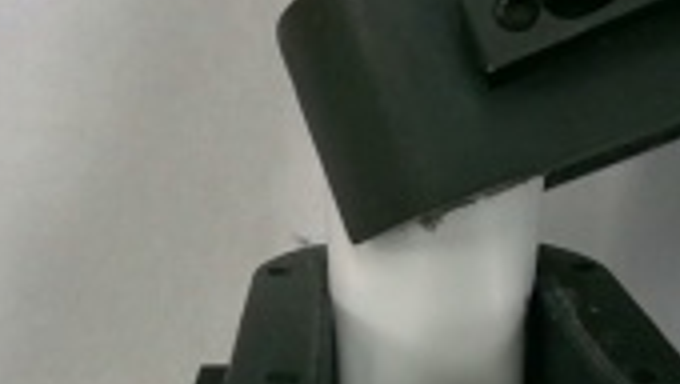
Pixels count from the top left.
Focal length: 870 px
- In terms of distance from the camera, does point [434, 282] exceed point [214, 106]?
- no
- In terms of distance from the camera, does point [162, 90] exceed point [442, 250]?
- yes
- In terms of distance from the camera, does the white tube @ [426, 378] exceed point [254, 130]?
- no
